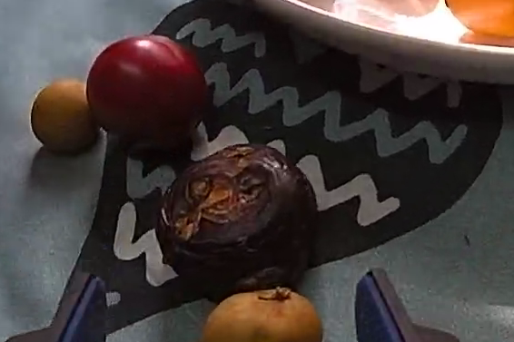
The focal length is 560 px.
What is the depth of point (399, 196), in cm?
16.6
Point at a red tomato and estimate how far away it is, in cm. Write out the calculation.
Position in the image: (148, 92)
Edge pixels: (89, 69), (204, 107)
Size in pixels = √((204 − 89)² + (107 − 69)²) = 121 px
Actual size ≈ 4.0 cm
Depth = focal length × actual size / size in pixels = 560 × 4.0 / 121 = 18.5 cm
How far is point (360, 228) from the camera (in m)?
0.161
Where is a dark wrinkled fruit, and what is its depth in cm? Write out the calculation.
Position in the image: (239, 215)
Edge pixels: (157, 235), (316, 206)
Size in pixels = √((316 − 157)² + (235 − 206)²) = 162 px
Actual size ≈ 4.3 cm
Depth = focal length × actual size / size in pixels = 560 × 4.3 / 162 = 14.9 cm
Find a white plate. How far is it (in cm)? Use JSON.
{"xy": [380, 6], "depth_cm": 21.5}
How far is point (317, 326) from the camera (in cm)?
12.7
